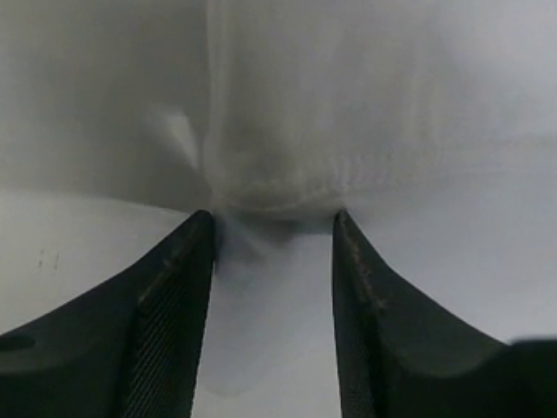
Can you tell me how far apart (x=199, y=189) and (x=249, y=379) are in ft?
0.269

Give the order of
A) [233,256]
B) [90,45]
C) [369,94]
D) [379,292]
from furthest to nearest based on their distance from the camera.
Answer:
[233,256] > [369,94] > [90,45] > [379,292]

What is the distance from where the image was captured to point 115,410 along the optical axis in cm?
7.2

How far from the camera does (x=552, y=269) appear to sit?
0.706ft

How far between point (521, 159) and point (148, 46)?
0.352 ft

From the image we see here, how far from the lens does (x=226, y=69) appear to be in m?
0.133

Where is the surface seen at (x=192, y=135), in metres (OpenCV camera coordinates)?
(-0.019, -0.016, 0.141)

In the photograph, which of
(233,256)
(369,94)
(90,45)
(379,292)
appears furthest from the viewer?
(233,256)

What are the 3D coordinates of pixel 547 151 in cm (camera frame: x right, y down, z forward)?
(7.5, -1.6, 17.6)

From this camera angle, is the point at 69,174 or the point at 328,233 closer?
the point at 69,174

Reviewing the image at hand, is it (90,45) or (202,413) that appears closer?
(90,45)

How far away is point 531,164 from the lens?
0.178 meters

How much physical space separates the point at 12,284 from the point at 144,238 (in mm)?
33

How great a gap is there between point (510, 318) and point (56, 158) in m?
0.165

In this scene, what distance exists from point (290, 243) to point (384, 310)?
0.083m

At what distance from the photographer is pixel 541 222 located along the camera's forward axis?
0.643ft

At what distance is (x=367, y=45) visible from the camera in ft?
0.452

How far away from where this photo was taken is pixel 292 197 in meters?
0.158

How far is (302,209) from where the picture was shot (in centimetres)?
16.2

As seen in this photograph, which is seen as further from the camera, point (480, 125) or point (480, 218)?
point (480, 218)

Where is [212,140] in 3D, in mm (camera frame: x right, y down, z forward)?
(-15, -15, 144)

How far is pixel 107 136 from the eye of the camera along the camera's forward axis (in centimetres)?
13.6
